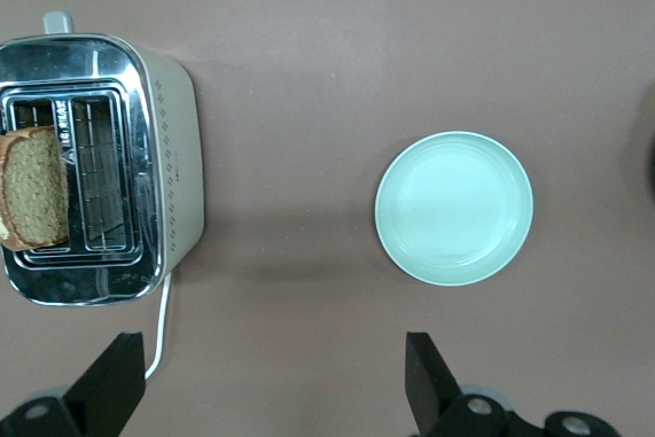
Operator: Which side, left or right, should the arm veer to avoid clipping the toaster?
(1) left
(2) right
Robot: (2)
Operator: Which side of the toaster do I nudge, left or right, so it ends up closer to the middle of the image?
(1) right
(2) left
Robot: (2)
